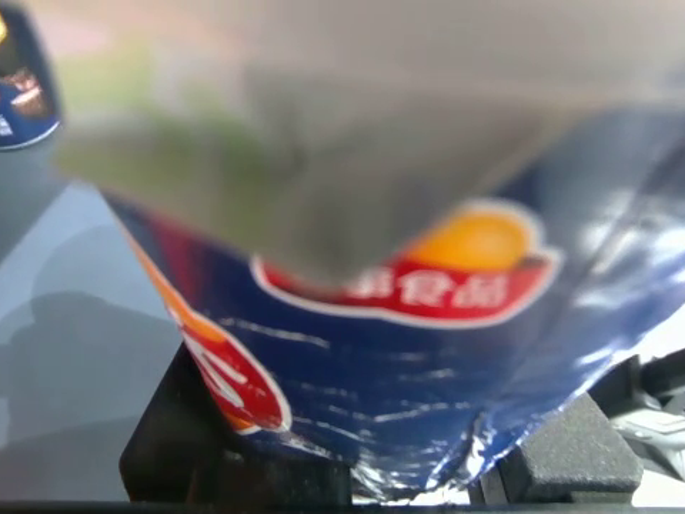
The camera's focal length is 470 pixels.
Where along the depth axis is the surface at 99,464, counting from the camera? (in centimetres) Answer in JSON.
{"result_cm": 20.6}

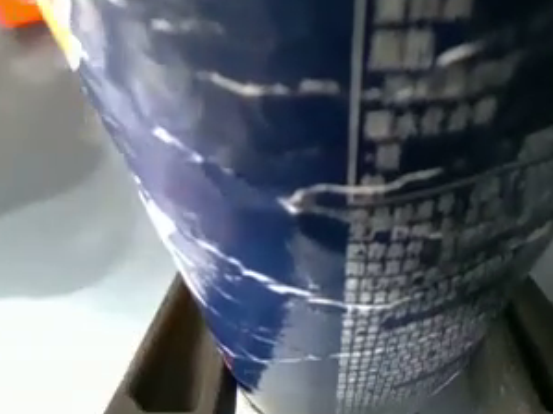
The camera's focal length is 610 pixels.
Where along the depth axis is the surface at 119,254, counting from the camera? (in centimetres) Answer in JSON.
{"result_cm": 26.0}

